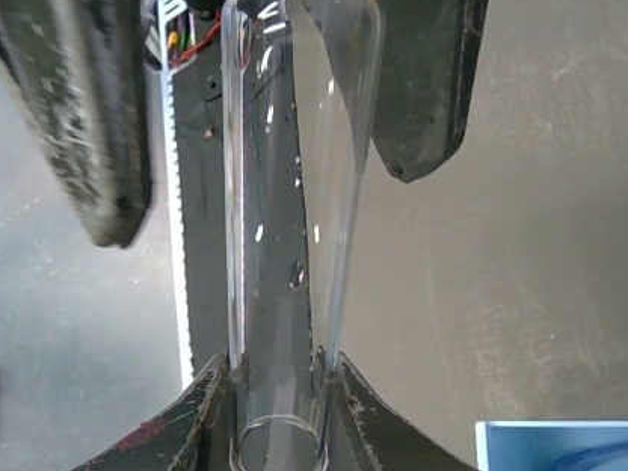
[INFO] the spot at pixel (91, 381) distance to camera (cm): 49
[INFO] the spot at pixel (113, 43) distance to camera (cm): 6
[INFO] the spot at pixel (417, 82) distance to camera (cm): 10
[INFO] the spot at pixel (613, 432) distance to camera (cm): 27
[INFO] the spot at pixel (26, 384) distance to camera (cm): 54
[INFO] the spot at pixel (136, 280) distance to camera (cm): 49
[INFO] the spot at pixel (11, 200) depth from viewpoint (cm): 62
